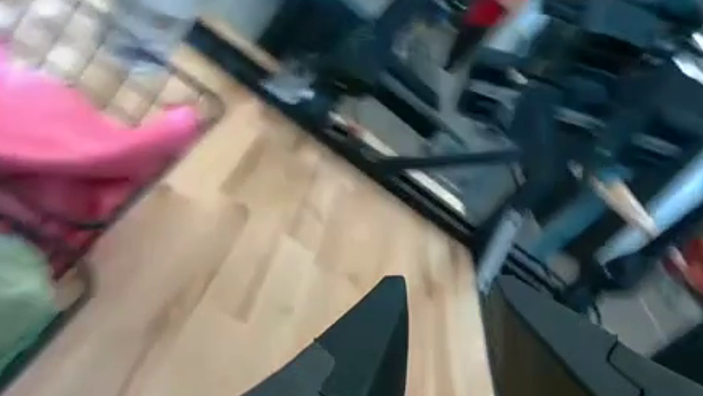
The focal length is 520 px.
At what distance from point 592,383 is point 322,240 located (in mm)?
588

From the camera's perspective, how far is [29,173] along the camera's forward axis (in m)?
0.324

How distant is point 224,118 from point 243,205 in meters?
0.176

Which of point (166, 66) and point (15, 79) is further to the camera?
point (166, 66)

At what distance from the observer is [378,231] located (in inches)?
30.00

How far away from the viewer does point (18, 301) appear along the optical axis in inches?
9.29

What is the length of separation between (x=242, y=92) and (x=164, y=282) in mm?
432

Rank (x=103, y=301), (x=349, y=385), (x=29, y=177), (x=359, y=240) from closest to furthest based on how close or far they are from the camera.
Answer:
(x=349, y=385), (x=29, y=177), (x=103, y=301), (x=359, y=240)

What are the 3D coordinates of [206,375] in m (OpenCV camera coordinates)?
(-0.110, 0.136, 0.408)

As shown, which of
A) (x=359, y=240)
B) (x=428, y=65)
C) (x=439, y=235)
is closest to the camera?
(x=359, y=240)

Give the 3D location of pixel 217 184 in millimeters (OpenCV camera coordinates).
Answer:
(-146, -15, 595)

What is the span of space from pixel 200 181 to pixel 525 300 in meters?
0.527

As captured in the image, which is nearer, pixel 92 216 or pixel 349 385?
pixel 349 385

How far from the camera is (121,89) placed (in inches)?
24.10

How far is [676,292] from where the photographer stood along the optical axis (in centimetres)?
505.4

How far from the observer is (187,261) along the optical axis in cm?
48.2

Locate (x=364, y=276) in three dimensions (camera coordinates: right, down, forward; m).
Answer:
(0.017, 0.097, 0.648)

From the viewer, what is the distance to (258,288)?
511 mm

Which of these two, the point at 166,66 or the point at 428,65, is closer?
the point at 166,66

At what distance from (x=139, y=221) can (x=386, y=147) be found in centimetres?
54.9

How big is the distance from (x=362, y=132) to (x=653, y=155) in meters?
0.582

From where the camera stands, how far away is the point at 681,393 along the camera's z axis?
0.184ft

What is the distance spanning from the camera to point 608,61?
373 mm
